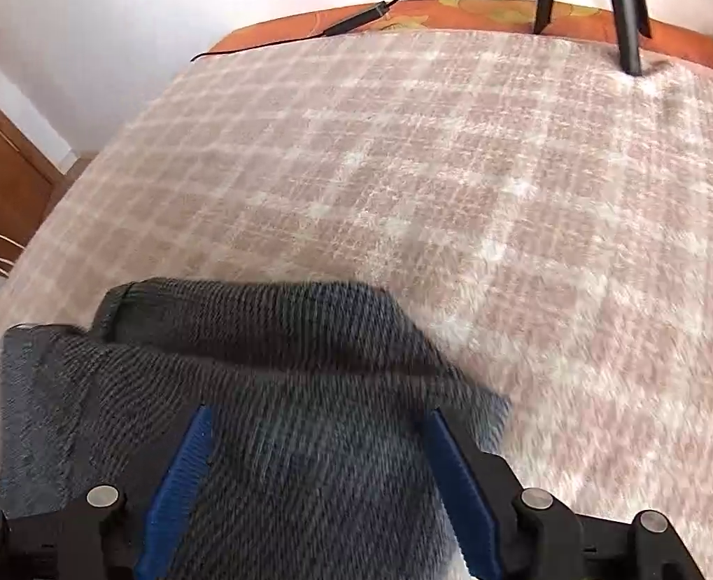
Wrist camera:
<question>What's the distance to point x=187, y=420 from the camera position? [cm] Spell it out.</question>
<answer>Ten centimetres.</answer>
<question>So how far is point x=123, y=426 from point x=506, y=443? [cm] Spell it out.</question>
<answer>Fifteen centimetres.</answer>
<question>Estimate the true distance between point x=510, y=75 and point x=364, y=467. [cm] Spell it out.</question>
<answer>Twenty-eight centimetres.</answer>
